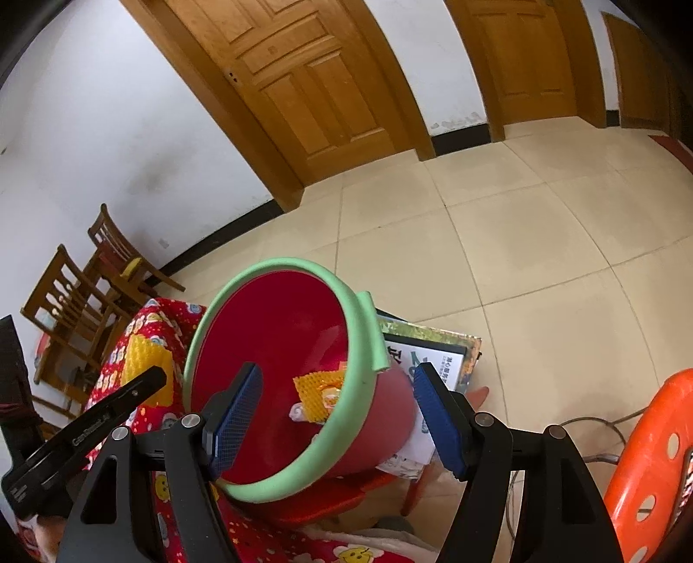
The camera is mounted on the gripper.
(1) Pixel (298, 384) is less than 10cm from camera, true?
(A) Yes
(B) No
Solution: (B) No
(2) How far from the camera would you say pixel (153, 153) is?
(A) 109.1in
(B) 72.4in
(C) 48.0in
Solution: (C) 48.0in
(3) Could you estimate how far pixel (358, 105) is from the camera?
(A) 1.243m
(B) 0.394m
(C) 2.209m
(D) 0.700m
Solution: (A) 1.243m
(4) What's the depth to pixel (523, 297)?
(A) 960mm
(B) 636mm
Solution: (B) 636mm
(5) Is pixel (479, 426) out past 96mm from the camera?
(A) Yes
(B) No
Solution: (B) No
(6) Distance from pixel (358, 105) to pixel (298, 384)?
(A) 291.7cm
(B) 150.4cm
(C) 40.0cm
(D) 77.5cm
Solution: (B) 150.4cm
